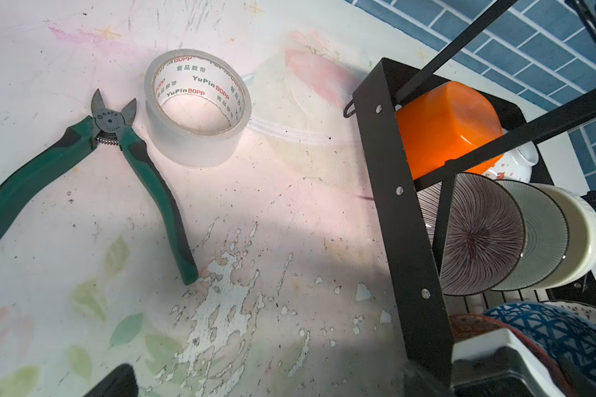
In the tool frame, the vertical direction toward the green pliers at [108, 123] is up.
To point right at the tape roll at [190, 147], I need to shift 2.4 inches to the left and 1.4 inches up.
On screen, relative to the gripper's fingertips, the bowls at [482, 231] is higher.
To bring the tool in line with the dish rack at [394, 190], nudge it right.
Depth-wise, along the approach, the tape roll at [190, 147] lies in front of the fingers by 6.8 inches.
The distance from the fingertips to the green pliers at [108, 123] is 9.1 inches.
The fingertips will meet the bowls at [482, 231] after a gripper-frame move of 9.2 inches to the right, 1.9 inches down and 7.1 inches forward.
